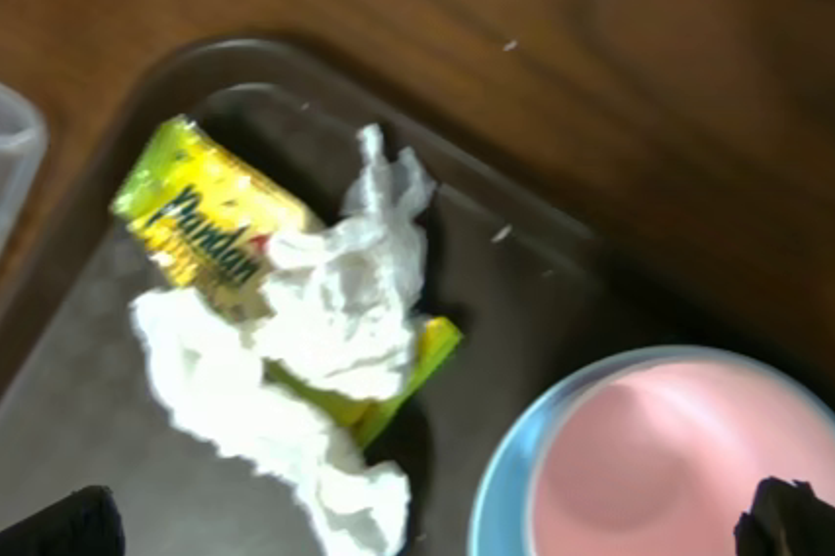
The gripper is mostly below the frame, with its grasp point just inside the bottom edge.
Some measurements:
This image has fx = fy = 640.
Prompt: To get my fingers lined up with the white tissue located at (263,427), which way and how far do I move sideways?
(A) 5.3cm left (B) 5.3cm right
Response: A

Prompt: Estimate depth: the brown tray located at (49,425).
(A) 43.3cm (B) 24.2cm
Response: B

Prompt: Along the approach vector, what's the offset from the TCP to the white tissue located at (263,427)?
(A) 10.3cm (B) 22.2cm
Response: A

Prompt: Need to know: does aligning with the brown tray require a leftward move of the jaws?
(A) No (B) Yes
Response: B

